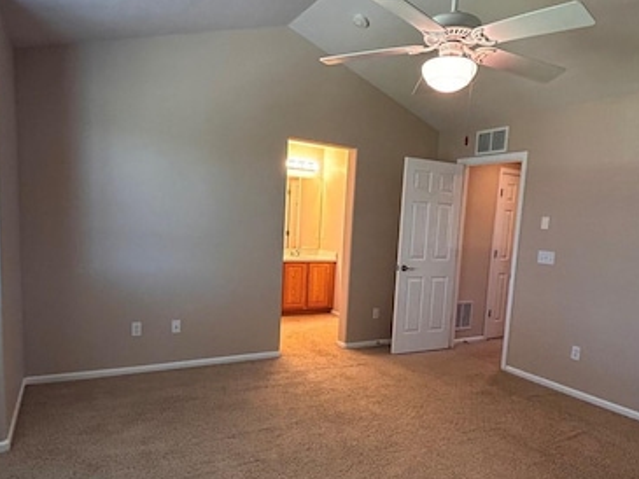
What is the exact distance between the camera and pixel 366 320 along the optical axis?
498cm

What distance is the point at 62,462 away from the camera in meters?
2.56

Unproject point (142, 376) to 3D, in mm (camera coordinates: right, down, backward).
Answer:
(-1460, 1160, -3906)

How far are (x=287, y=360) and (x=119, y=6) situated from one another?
306 cm

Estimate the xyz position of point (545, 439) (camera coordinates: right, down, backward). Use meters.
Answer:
(1.49, 1.33, -2.92)

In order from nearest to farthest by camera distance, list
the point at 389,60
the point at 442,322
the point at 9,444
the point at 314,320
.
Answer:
the point at 9,444, the point at 389,60, the point at 442,322, the point at 314,320

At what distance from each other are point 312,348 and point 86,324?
2107 mm

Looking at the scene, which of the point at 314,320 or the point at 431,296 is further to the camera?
the point at 314,320

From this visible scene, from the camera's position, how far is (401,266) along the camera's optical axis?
15.2 feet

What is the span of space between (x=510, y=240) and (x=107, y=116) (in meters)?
4.47

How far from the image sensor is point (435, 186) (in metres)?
4.77

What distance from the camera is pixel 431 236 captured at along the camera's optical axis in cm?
480

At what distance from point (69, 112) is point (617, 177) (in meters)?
4.16

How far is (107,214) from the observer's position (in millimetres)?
3828

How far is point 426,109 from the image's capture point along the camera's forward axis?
4836 mm

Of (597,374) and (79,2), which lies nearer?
(79,2)

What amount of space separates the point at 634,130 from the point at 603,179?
0.40 meters

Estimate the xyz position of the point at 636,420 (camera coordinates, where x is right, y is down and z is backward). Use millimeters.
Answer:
(2353, 1347, -3266)

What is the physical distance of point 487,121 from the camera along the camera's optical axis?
15.0 ft

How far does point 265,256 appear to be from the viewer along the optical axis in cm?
437

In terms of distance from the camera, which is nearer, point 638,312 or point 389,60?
point 638,312

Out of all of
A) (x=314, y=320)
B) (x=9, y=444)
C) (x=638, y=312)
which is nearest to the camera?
(x=9, y=444)

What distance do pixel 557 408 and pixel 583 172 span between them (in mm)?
1901
